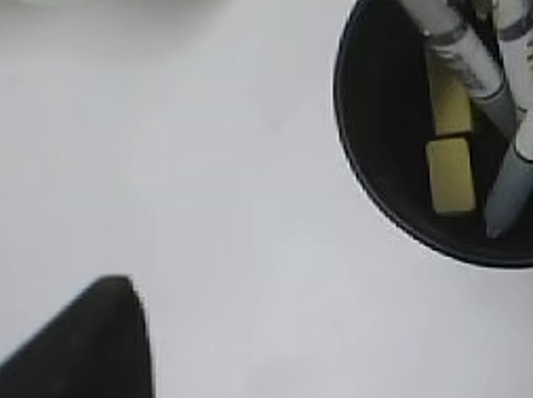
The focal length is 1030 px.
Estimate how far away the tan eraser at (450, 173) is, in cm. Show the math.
Real size ≈ 2.2 cm
Endpoints: (446, 140), (456, 214)
Apparent size = √((456 − 446)² + (214 − 140)²) = 75 px
Depth = focal length × real size / apparent size = 1030 × 2.2 / 75 = 30.2 cm
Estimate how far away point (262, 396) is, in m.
0.336
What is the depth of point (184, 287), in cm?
34.2
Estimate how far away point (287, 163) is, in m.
0.341
